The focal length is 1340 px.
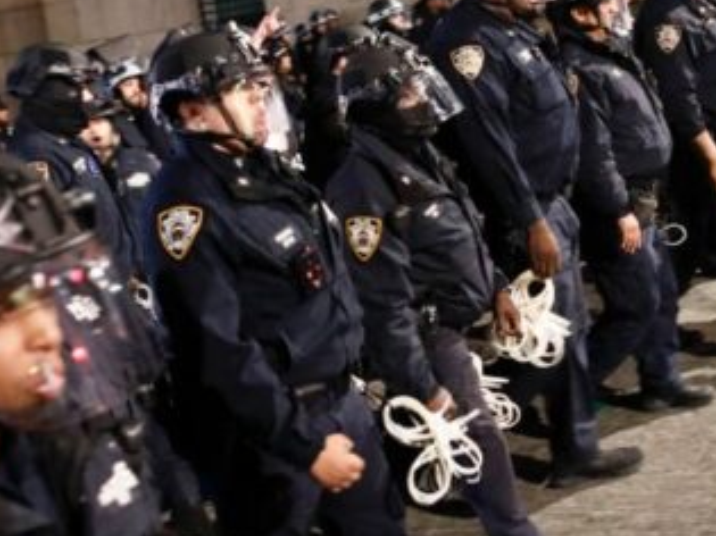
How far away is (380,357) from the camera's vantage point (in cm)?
437

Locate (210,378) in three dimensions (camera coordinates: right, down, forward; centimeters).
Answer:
(-39, 29, 363)

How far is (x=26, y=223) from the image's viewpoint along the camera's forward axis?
208 cm

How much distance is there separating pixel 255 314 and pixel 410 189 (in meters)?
1.06

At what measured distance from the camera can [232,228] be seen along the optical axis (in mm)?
3691

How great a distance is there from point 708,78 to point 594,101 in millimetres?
1005

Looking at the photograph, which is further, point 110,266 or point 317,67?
point 317,67

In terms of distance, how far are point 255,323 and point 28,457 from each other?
1.58 m

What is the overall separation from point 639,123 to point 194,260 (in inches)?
124

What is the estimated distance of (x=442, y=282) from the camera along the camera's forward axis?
4.71 metres

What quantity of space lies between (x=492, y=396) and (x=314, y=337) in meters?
1.69

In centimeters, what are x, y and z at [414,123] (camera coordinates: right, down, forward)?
(20, -50, 466)

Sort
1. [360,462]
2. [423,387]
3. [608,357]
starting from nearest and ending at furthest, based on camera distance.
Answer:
[360,462] < [423,387] < [608,357]

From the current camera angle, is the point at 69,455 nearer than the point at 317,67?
Yes

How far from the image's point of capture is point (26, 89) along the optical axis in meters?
7.41

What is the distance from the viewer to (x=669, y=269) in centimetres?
637

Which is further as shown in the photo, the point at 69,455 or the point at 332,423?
the point at 332,423

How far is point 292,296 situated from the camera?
12.3 ft

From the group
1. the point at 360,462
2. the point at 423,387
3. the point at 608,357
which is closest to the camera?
the point at 360,462

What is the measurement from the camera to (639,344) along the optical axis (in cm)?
622

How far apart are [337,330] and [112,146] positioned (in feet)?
16.3

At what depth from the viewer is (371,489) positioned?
151 inches

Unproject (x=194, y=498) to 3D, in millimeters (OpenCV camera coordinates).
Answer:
(-449, 636, 3827)
